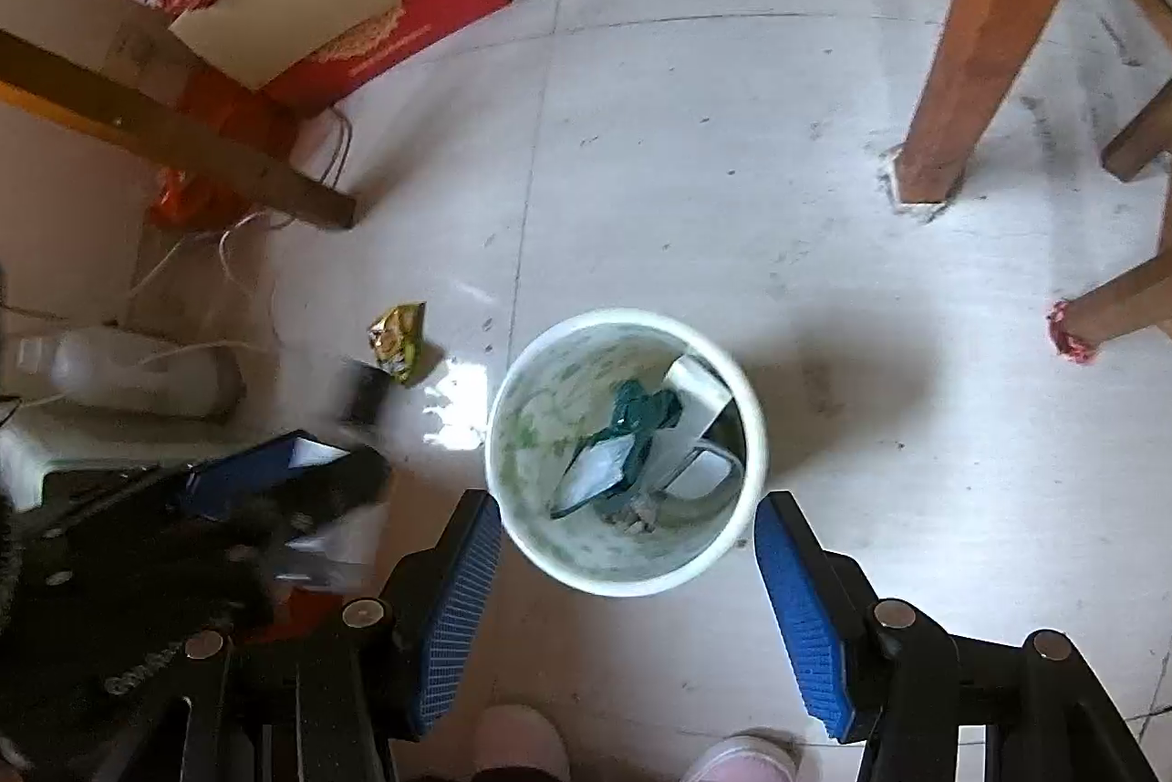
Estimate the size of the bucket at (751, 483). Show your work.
Real size ≈ 18.4 cm
Edge pixels: (626, 308), (626, 598)
Size in pixels = 598 - 308 = 290 px
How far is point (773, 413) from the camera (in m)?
0.49
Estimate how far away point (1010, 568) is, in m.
0.41
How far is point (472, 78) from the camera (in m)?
0.63
